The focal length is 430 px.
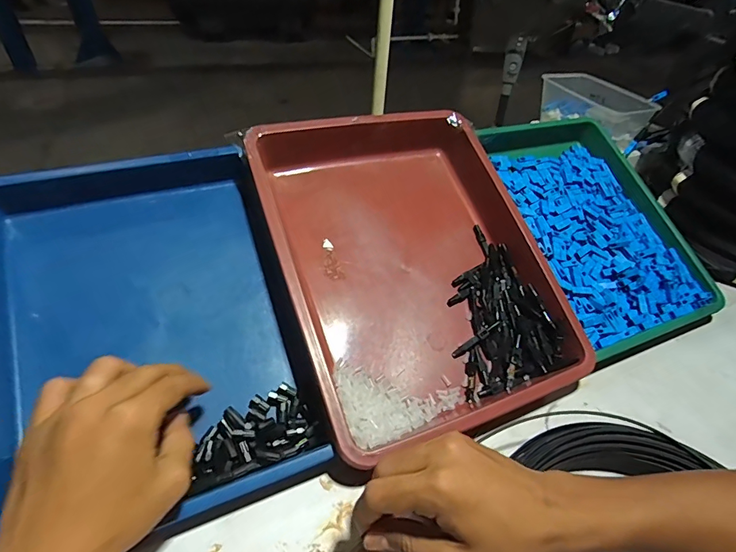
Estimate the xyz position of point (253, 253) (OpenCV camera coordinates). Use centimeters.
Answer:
(-11.2, -2.2, 44.3)

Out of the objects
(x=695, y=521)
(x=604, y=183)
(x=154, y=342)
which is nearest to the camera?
(x=695, y=521)

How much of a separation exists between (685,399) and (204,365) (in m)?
0.47

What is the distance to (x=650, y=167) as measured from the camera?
66.2 centimetres

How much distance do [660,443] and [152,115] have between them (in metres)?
2.49

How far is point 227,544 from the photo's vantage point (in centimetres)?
32.1

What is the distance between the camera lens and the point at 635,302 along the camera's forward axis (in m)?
0.48

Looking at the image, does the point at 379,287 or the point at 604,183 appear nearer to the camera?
the point at 379,287

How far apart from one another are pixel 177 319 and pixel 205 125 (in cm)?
206.6

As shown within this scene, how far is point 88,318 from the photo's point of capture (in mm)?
388

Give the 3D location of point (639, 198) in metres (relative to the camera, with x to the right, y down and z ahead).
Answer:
(0.362, -0.104, 0.541)

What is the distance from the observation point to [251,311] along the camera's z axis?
0.42 m

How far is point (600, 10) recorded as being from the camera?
69.8 cm

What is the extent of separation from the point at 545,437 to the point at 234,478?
24.6cm

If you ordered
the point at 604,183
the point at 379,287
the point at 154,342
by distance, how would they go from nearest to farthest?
the point at 154,342 → the point at 379,287 → the point at 604,183

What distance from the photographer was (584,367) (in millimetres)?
402

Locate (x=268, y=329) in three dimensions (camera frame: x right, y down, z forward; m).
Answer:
(-0.091, 0.050, 0.417)

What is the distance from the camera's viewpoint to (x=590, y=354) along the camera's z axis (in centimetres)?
40.3

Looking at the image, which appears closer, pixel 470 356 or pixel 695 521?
pixel 695 521

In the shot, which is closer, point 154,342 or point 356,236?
point 154,342

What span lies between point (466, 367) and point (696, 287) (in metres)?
0.32

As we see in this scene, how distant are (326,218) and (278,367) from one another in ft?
0.57

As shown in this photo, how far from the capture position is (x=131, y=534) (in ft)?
0.84
